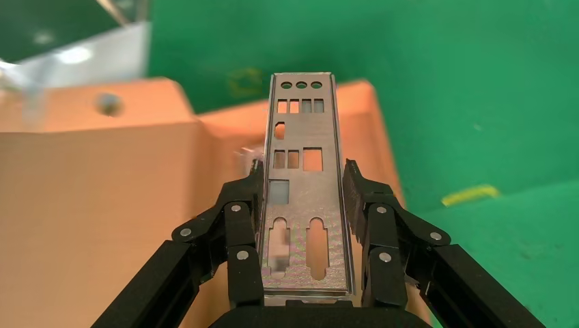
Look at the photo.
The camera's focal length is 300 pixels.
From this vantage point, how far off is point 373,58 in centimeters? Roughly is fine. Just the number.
34
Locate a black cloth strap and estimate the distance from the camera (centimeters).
no black cloth strap in this image
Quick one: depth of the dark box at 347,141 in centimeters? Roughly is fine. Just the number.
not in view
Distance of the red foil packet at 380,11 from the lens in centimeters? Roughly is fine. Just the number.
not in the image
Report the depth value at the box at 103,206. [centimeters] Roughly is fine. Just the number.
27
